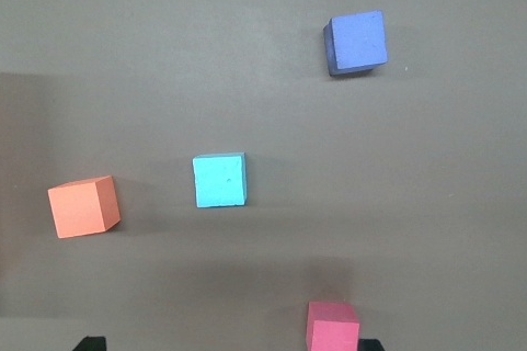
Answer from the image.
Q1. From the camera's view, which of right or left makes the statement 'the orange cube at (83, 205) lies to the ___ of the blue block at (219, 172)' true?
A: left
B: right
A1. A: left

Q2. Sorting the image centre and the orange cube at (83, 205) by x ascending, which comes first, the centre or the object?
A: the object
B: the centre
A2. A: the object

